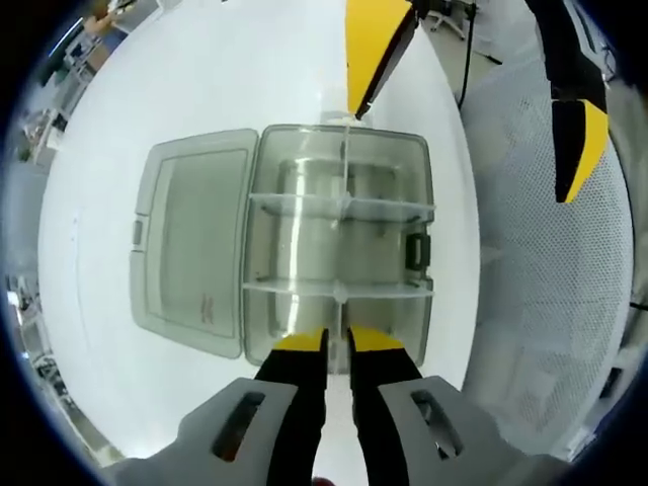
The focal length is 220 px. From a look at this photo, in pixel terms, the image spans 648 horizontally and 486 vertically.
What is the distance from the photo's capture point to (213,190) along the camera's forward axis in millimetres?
156

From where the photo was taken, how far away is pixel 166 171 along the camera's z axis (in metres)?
0.146

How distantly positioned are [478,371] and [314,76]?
377 millimetres

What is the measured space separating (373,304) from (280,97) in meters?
0.216

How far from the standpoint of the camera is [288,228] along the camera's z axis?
0.170 meters

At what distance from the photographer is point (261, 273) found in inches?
5.80

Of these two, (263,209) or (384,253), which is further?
(384,253)

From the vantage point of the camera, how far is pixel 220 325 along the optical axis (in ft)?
0.425

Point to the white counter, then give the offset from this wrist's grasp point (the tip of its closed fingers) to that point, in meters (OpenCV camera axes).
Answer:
(203, 91), offset (-0.160, -0.229, 0.060)

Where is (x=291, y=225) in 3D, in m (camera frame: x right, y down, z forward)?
(-0.034, -0.008, 0.170)

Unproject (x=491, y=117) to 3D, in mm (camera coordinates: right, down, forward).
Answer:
(178, -132, 166)

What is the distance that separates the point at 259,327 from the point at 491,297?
0.752 feet

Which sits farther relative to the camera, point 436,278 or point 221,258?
point 436,278

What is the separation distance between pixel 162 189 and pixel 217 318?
0.126 metres

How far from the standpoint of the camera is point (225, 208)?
15.4 centimetres

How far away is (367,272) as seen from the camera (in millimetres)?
168

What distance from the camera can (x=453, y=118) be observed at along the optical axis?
0.191 metres

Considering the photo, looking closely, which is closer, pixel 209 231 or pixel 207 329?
pixel 207 329

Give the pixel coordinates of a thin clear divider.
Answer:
(342,229)
